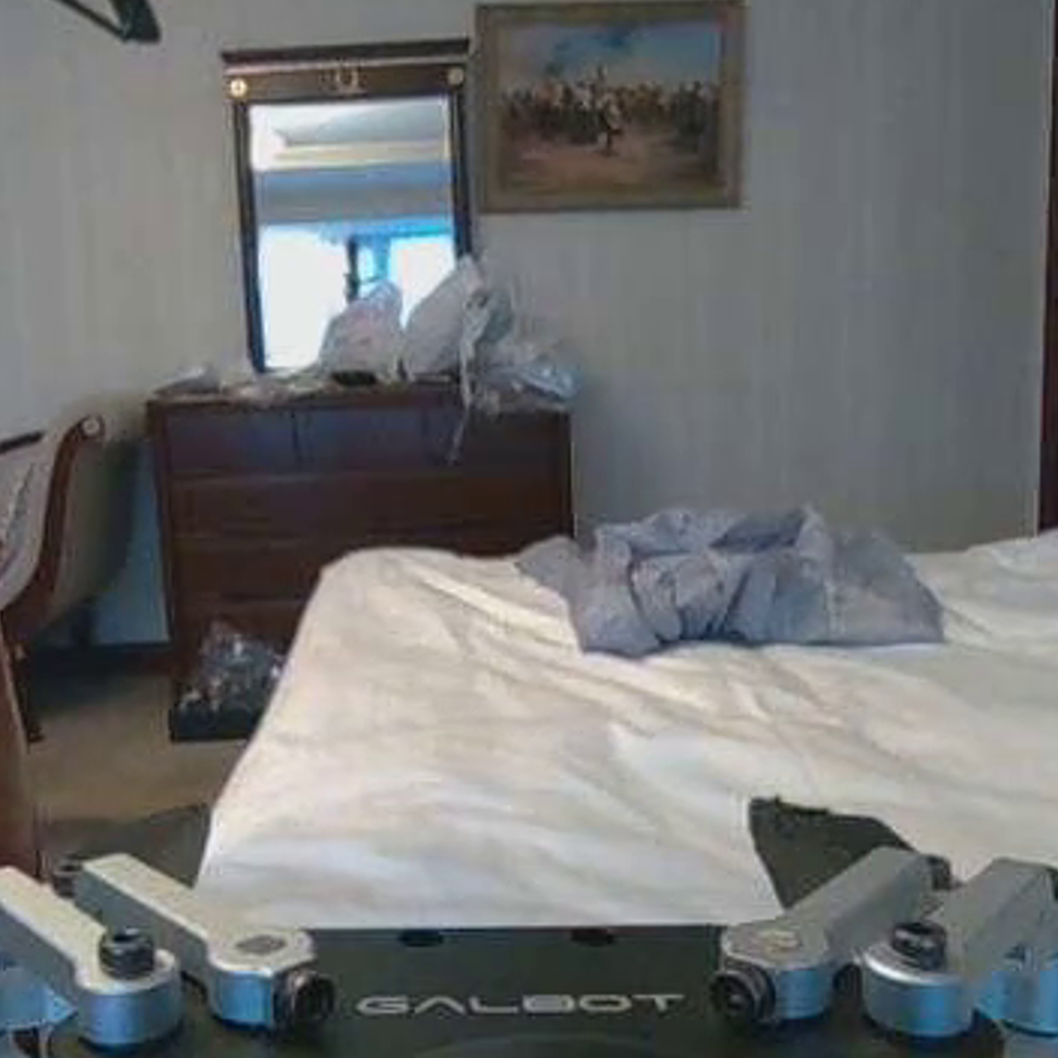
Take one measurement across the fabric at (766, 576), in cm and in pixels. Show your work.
Physical size: about 51.5 cm
Endpoints: (546, 586), (912, 571)
Size in the image = sqrt((912 - 546)^2 + (586 - 571)^2) = 366 px
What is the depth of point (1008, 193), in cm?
367.5
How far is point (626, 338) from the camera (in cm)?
373.2
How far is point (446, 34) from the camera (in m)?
3.589
